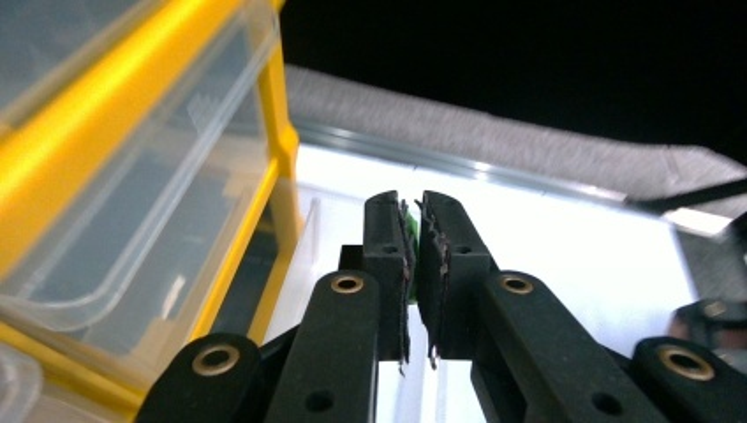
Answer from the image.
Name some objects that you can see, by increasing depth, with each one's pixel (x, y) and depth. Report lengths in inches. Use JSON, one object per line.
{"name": "yellow storage rack", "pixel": [55, 150], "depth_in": 2.7}
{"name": "clear plastic bin", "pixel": [124, 277], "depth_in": 3.0}

